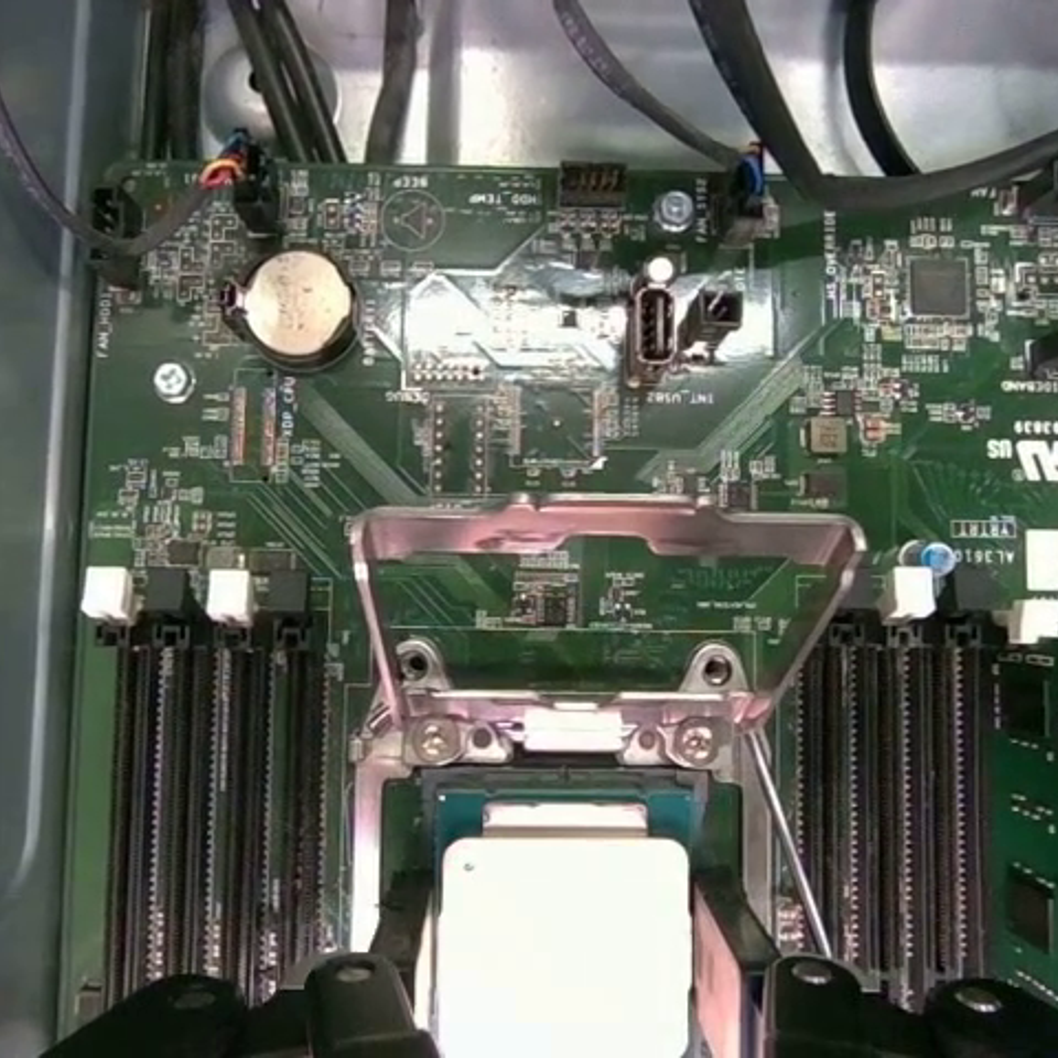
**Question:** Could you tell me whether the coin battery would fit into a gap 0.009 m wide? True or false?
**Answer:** False

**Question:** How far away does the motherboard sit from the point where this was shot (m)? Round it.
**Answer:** 0.17 m

